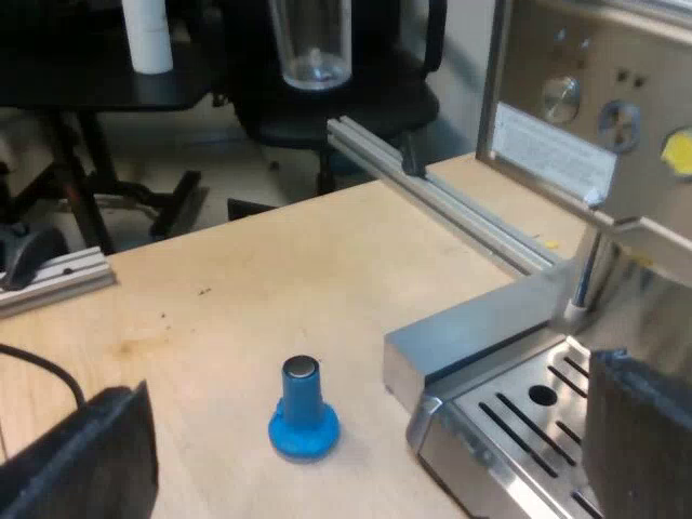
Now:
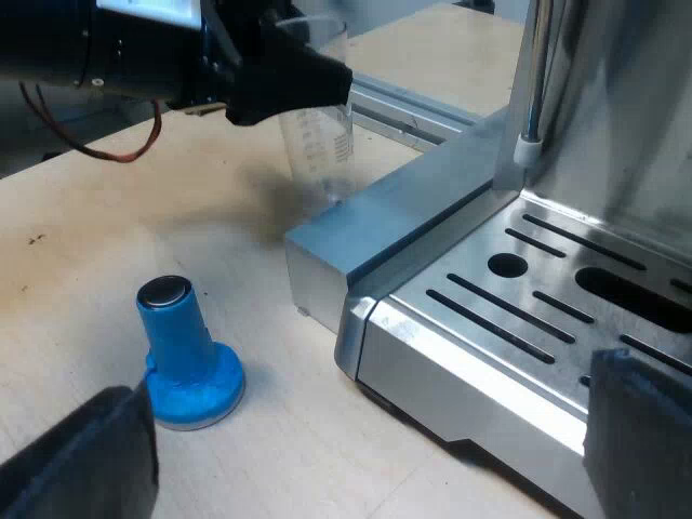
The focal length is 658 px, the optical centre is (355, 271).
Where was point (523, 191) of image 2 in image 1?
[569, 337]
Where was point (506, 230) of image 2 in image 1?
[548, 367]
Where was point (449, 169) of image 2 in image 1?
[518, 304]
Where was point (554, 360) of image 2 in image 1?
[557, 476]
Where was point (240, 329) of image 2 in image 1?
[341, 394]
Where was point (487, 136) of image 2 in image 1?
[554, 280]
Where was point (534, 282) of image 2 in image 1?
[559, 413]
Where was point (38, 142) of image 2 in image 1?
[181, 158]
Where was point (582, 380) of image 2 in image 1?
[572, 494]
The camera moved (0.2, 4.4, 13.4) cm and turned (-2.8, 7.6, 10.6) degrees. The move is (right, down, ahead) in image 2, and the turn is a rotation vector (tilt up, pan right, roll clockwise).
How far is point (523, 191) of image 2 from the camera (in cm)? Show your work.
In image 1: (569, 337)
Lens distortion: small
Without the rotation = (569, 337) rotated by (2.8, -7.6, -10.6) degrees = (481, 272)
Disparity in y = 272 − 191 = 81 px
Pixels from centre = 272 − 271 = 1 px
Depth = (focal length × move down − pixels from centre × move ahead) / disparity = (658 × 4.4 − 1 × 13.4) / 81 = (2895.2 − 13.4) / 81 = 2881.8 / 81 = 35.6 cm
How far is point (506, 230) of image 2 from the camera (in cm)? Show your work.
In image 1: (548, 367)
Lens distortion: small
Without the rotation = (548, 367) rotated by (2.8, -7.6, -10.6) degrees = (467, 304)
Disparity in y = 304 − 230 = 74 px
Pixels from centre = 304 − 271 = 33 px
Depth = (focal length × move down − pixels from centre × move ahead) / disparity = (658 × 4.4 − 33 × 13.4) / 74 = (2895.2 − 442.2) / 74 = 2453 / 74 = 33.1 cm
